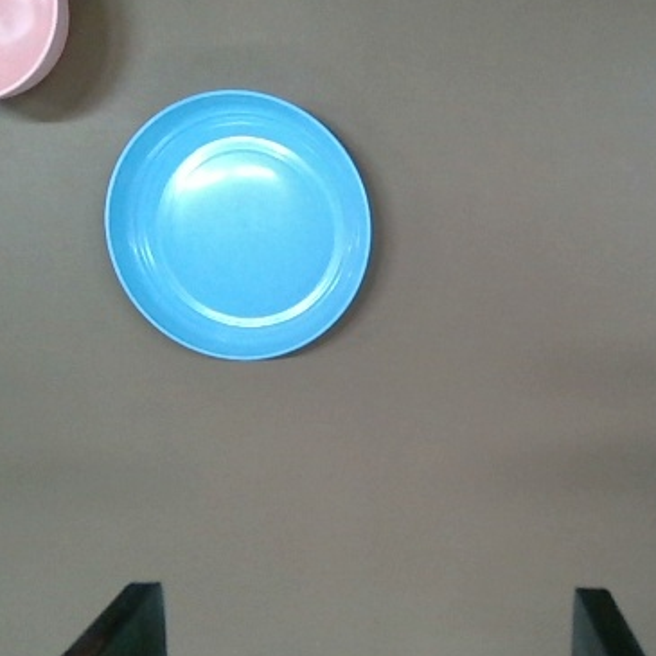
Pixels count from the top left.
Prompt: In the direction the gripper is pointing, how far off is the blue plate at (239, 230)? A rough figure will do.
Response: approx. 387 mm

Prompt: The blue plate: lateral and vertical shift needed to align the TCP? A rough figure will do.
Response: left: 125 mm, then up: 109 mm

